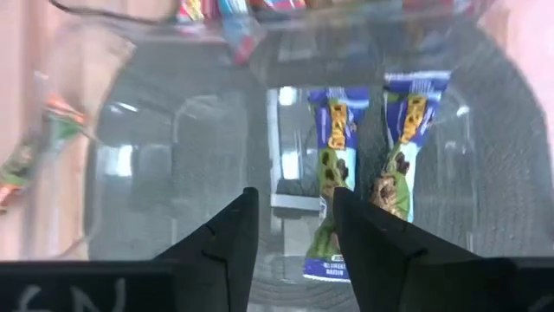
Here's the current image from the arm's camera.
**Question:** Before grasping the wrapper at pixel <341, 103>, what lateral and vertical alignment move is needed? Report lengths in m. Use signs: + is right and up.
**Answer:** 0.034, 0.020

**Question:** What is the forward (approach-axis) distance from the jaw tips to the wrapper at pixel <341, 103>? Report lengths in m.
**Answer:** 0.096

